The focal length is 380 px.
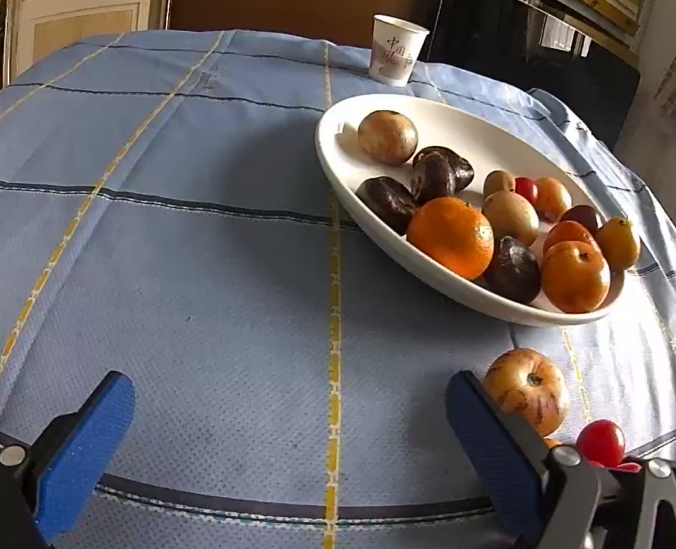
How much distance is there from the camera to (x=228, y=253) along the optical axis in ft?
0.664

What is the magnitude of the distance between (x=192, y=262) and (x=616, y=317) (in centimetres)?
31.1

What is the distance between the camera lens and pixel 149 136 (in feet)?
0.861

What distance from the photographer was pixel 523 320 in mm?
180

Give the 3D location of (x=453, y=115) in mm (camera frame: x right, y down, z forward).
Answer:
(117, -154, 343)

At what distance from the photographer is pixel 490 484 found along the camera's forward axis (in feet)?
0.271

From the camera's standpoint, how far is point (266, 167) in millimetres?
262

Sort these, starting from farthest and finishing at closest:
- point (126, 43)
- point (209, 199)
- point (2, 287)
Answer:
1. point (126, 43)
2. point (209, 199)
3. point (2, 287)

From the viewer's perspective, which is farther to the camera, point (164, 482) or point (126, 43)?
point (126, 43)

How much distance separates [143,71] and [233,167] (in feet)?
0.759

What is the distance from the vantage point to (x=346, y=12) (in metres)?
1.040

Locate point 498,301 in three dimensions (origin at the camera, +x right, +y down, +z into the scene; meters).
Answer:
(0.075, 0.012, 0.169)

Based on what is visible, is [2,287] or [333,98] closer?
[2,287]

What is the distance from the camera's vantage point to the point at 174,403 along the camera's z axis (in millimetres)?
141

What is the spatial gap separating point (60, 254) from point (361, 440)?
0.604 ft

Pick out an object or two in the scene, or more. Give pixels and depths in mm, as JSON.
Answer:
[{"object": "speckled fruit", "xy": [529, 389], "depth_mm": 150}]

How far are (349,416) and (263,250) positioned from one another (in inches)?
4.00

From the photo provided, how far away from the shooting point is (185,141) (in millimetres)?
266
